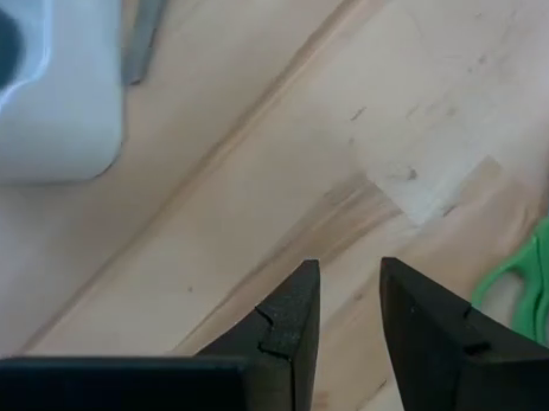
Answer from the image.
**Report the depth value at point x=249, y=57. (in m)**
0.196

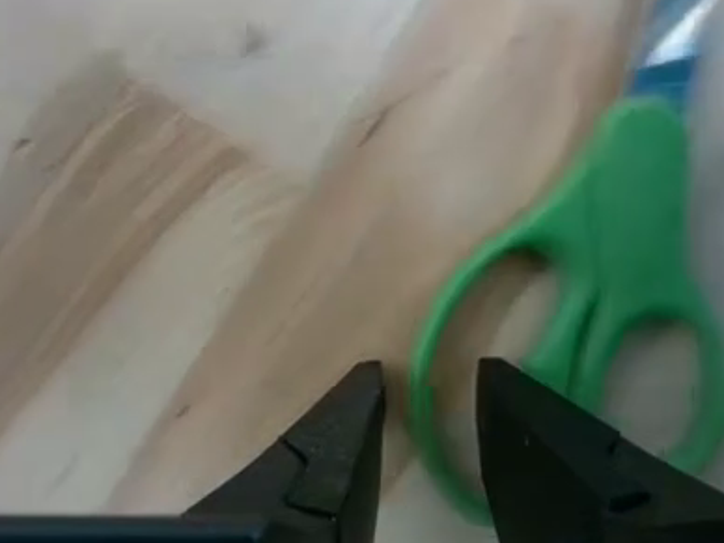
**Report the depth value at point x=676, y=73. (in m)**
0.100

